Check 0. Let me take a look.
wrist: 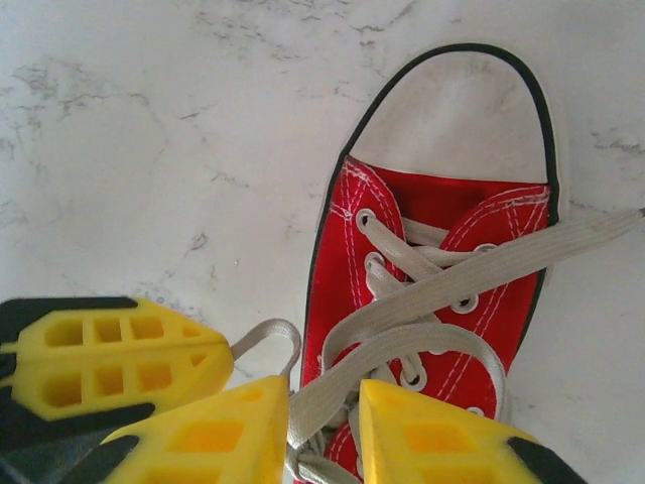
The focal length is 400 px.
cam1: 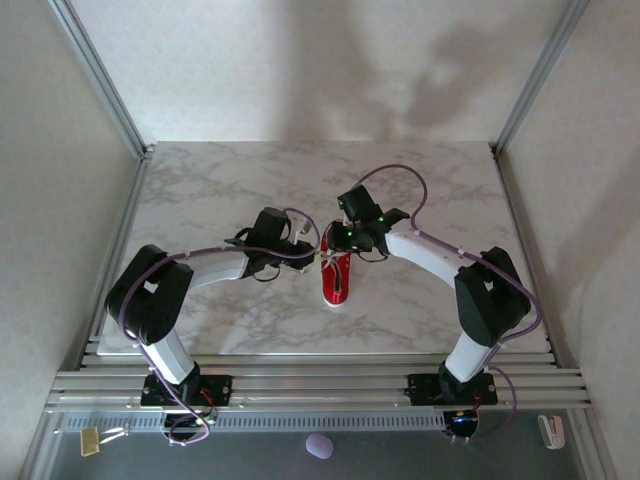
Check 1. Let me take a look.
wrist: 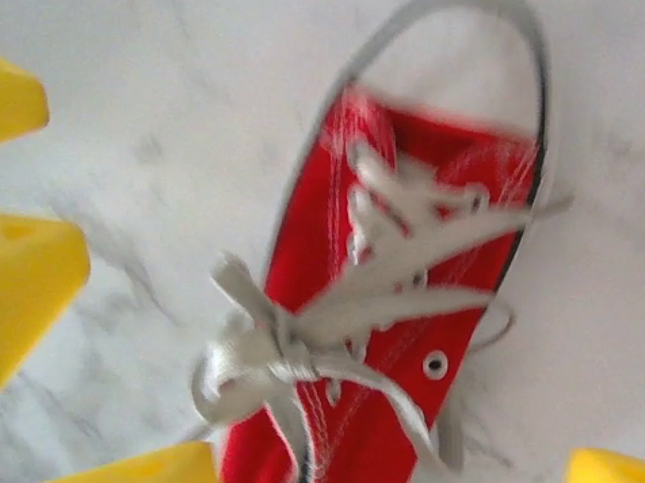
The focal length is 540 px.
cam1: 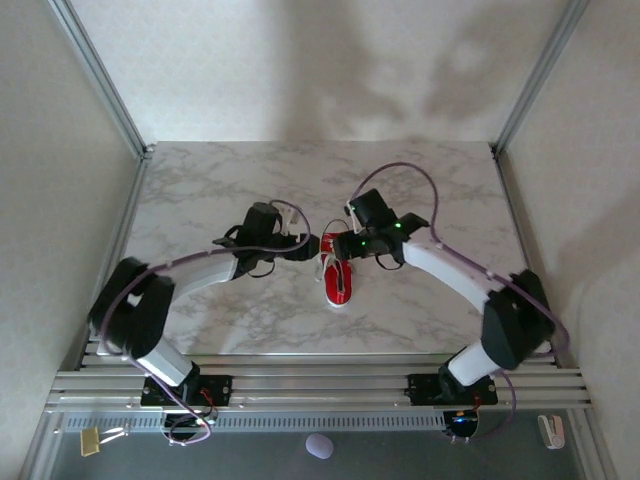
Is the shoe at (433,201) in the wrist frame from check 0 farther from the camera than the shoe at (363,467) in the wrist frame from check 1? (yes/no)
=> no
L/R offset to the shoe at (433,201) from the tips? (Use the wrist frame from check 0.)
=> right: 0.037 metres
